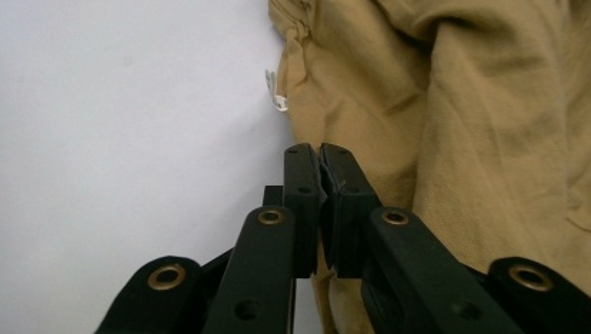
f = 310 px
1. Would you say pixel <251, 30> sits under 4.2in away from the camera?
no
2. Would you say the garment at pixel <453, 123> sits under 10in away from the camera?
yes
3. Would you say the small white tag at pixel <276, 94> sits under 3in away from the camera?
no
